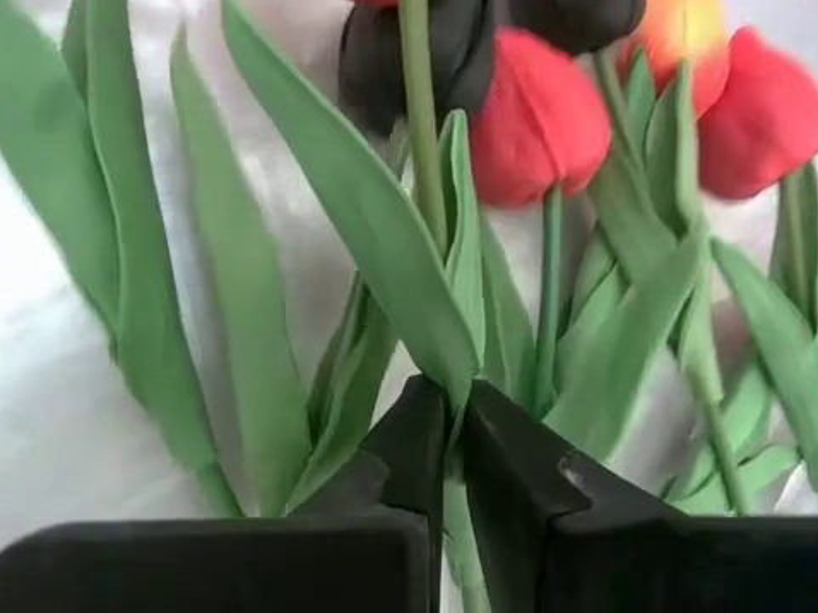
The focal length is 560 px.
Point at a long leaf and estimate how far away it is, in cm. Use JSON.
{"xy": [373, 216], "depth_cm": 10.3}
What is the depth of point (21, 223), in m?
0.102
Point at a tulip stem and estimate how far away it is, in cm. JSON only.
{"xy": [426, 160], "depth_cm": 10.9}
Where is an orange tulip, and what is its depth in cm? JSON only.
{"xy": [678, 33], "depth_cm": 15.6}
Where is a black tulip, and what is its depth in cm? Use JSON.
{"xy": [450, 55], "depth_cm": 11.4}
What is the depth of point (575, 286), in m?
0.154
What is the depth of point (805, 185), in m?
0.172
